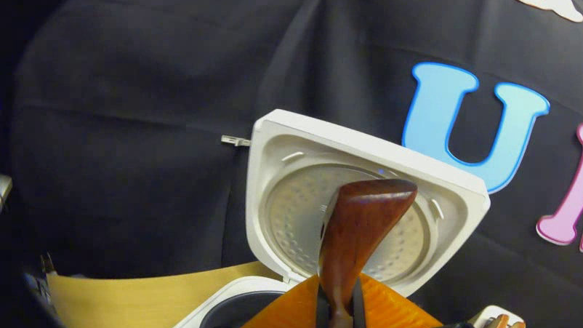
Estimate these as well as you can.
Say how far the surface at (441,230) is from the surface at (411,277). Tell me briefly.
Somewhere around 8.0 centimeters.
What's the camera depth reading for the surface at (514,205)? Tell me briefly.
I'd estimate 31.8 centimeters.
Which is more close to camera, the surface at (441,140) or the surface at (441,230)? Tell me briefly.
That would be the surface at (441,230).
